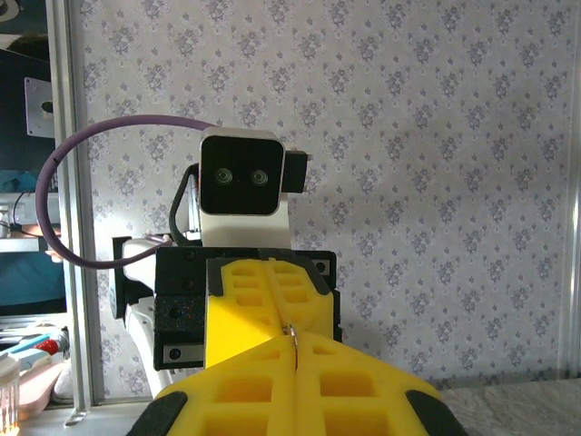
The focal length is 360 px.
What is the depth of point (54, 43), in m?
0.619
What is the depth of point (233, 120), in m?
0.679
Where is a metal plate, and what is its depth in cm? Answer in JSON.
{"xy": [37, 90], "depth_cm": 71.9}
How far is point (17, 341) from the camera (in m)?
0.907
